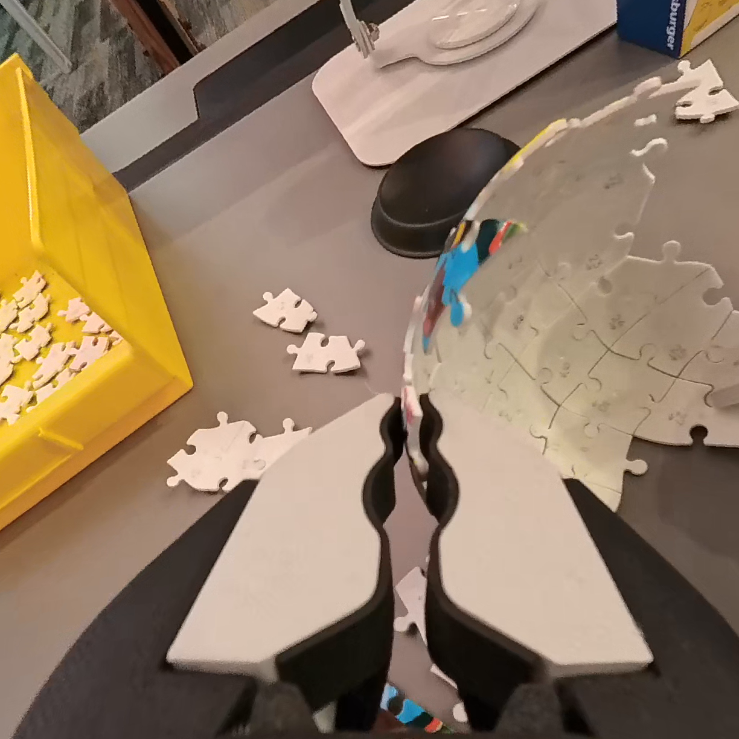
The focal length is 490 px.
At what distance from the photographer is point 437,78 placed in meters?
0.35

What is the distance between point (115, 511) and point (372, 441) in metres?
0.22

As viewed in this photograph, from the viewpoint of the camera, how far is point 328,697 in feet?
0.22

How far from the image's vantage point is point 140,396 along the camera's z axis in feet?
0.84

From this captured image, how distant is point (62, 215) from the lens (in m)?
0.26

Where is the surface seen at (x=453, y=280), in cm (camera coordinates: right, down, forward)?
(2.3, -2.2, 13.3)

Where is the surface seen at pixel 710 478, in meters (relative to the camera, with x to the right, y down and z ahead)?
(0.115, 0.037, 0.150)

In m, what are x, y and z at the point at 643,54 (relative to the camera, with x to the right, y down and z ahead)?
(0.151, -0.167, 0.279)

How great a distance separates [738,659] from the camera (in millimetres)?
54

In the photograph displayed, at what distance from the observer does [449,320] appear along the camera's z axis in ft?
0.48

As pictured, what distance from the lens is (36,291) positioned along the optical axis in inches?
16.73

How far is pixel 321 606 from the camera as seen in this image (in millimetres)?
67

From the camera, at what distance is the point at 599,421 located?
0.565 ft

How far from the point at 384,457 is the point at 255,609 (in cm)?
4.0

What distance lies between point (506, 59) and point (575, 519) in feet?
1.08
